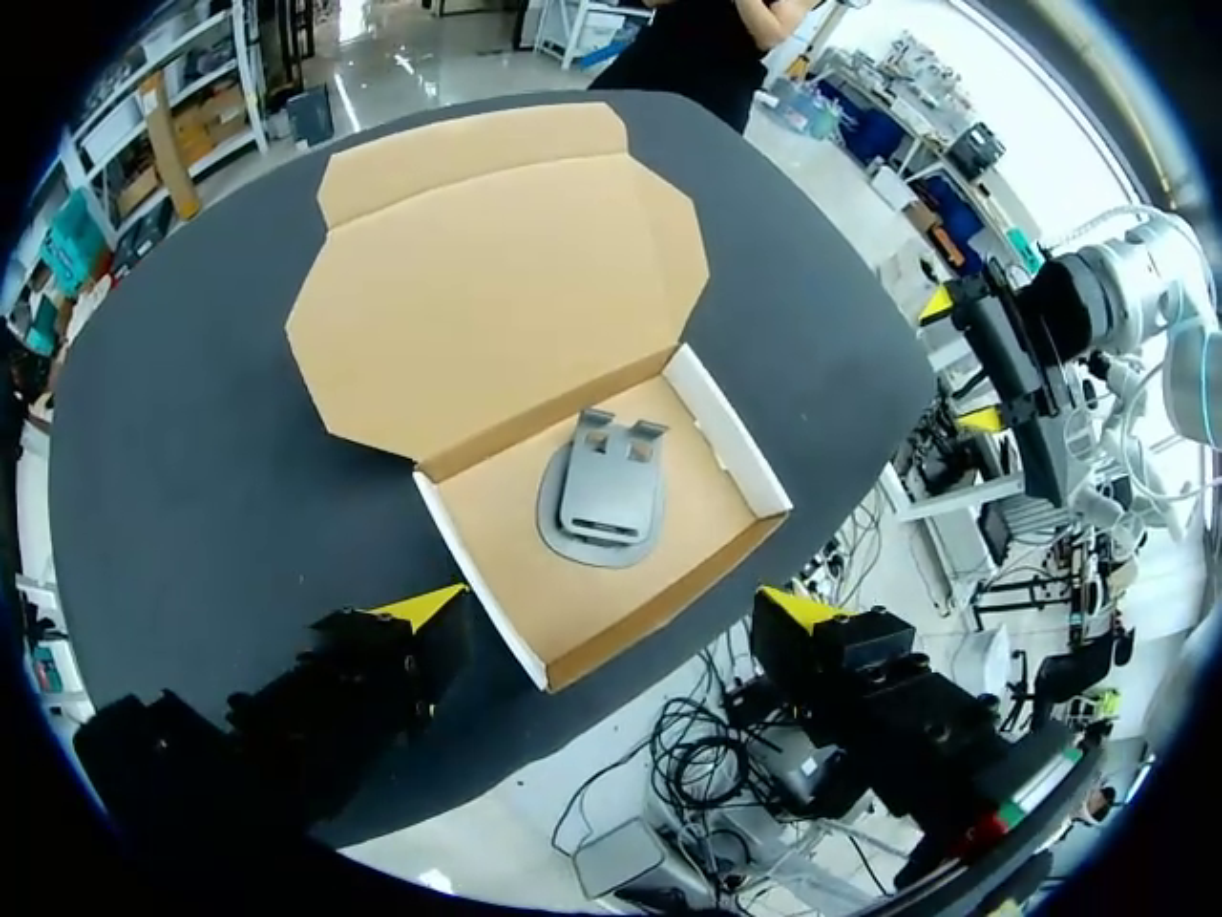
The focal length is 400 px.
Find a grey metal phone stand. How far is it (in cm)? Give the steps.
Location: (600, 491)
Edge pixels: (590, 565), (614, 423)
Span in the image = sqrt((614 - 590)^2 + (565 - 423)^2) = 144 px
Real span: about 9.2 cm
Depth = focal length * real span / span in the image = 400 * 9.2 / 144 = 25.6 cm
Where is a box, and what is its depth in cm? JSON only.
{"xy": [455, 367], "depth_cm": 19.9}
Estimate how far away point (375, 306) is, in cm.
16.7
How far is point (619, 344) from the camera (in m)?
0.25
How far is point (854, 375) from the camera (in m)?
0.38
